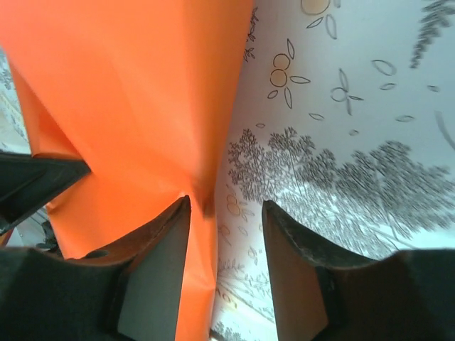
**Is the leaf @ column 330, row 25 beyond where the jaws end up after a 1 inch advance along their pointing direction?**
Yes

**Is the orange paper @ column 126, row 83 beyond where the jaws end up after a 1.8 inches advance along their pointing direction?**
Yes

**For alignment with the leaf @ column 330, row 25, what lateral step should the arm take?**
Right: 2 inches

